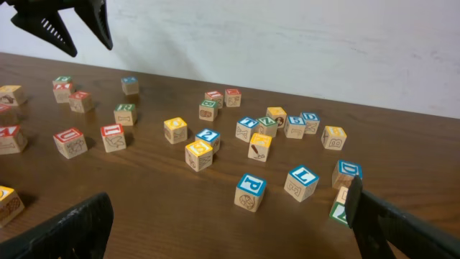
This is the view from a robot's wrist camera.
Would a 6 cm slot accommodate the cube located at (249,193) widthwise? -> yes
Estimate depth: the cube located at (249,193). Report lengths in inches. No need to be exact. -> 11 in, roughly.
